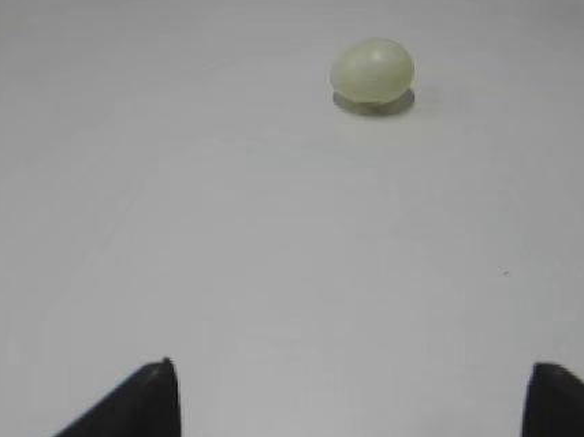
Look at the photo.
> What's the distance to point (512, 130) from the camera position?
45.8 centimeters
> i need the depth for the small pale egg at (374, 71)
45.5 centimeters
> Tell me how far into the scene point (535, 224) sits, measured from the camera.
40.2 centimeters
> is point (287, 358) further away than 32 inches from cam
no
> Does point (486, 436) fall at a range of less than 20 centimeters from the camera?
no
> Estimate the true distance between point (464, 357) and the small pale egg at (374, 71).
20.5 centimeters
